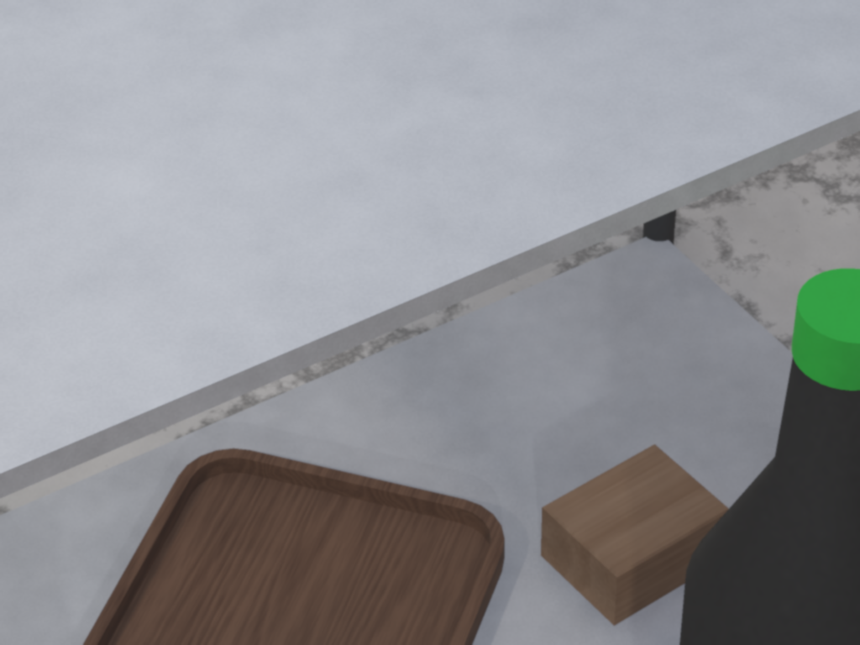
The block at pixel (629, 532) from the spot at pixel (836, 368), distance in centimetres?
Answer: 30.9 centimeters or so.
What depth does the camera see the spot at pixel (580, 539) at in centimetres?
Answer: Approximately 91.4 centimeters.
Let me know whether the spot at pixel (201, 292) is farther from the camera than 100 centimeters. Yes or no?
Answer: No.
